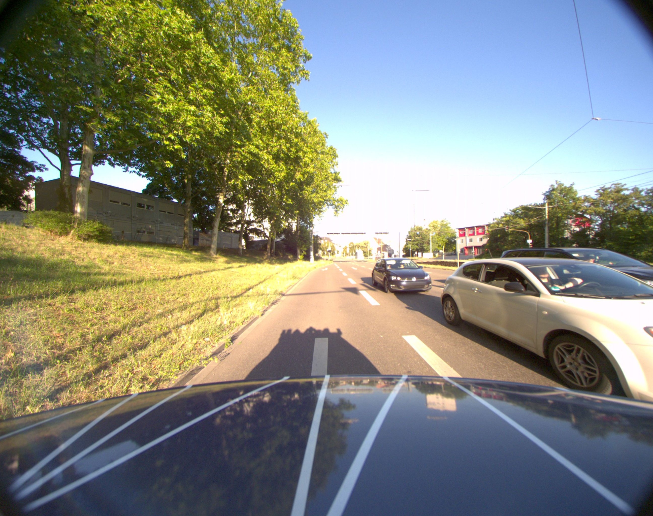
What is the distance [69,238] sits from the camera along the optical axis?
10127mm

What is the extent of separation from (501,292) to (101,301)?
29.3 feet

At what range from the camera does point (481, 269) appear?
4.36 meters

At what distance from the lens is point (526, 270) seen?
358cm

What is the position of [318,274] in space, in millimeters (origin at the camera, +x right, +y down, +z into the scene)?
(-869, 1333, 21639)

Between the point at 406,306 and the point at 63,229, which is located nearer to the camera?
the point at 406,306

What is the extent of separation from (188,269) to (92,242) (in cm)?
413

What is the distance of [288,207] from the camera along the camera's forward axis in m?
24.7

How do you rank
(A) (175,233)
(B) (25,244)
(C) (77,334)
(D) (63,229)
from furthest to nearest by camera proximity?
(A) (175,233) → (D) (63,229) → (B) (25,244) → (C) (77,334)

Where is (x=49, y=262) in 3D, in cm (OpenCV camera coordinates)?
(-895, 7, 738)

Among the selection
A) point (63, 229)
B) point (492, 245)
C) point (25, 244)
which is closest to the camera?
point (25, 244)

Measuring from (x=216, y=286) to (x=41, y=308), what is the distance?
5.39 m

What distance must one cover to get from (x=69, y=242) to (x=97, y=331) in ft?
30.4

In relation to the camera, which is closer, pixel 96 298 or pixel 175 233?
pixel 96 298

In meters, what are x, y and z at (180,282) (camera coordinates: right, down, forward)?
(-6.35, 0.92, 9.85)

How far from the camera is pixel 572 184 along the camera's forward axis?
135 ft

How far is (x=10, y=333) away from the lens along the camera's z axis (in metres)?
3.72

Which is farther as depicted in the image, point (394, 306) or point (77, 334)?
point (394, 306)

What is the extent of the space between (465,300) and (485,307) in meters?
0.53

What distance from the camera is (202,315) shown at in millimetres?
6255

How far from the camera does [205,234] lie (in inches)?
1300

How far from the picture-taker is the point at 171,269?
11.7 metres

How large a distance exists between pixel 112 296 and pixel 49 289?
1.15 metres
